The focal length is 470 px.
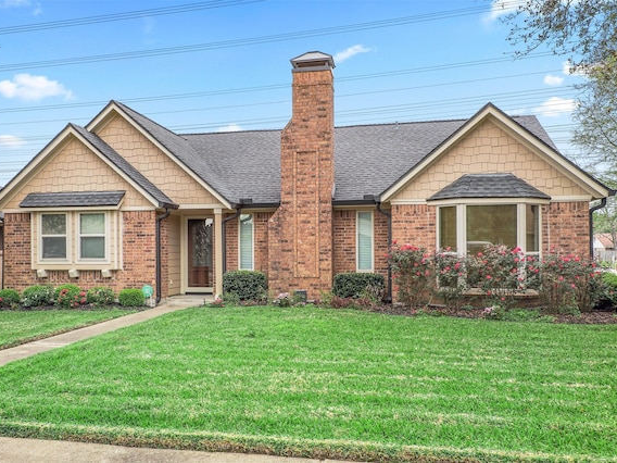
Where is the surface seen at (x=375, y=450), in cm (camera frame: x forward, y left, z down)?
(362, -51, 166)

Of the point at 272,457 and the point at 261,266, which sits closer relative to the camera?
the point at 272,457

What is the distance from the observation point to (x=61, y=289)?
473 inches

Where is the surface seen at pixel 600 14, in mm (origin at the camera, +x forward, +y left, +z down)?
(6985, -4229, -3145)

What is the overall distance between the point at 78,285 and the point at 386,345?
9173mm

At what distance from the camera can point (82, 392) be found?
196 inches

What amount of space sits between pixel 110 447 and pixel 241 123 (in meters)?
34.6

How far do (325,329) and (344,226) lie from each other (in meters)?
5.07

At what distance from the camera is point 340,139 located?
16643 millimetres

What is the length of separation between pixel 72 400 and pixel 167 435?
1.46 metres

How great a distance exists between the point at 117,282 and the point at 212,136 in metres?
7.23

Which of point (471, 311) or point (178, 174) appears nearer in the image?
point (471, 311)

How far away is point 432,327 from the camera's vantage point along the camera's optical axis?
8.66 meters

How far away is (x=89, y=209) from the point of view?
12.4 meters

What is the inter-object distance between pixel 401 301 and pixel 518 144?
4.70 meters

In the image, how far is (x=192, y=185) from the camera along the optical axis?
13.2m

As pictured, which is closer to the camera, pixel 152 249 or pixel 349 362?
pixel 349 362

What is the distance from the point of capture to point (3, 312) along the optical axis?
11430 mm

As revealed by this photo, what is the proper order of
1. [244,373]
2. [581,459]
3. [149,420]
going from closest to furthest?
[581,459], [149,420], [244,373]

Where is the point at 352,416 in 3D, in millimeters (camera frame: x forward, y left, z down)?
(4254, -392, 1658)

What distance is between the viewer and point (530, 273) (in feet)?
35.3

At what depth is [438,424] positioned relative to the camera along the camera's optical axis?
410 cm

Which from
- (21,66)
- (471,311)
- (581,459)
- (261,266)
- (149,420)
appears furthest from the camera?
(21,66)
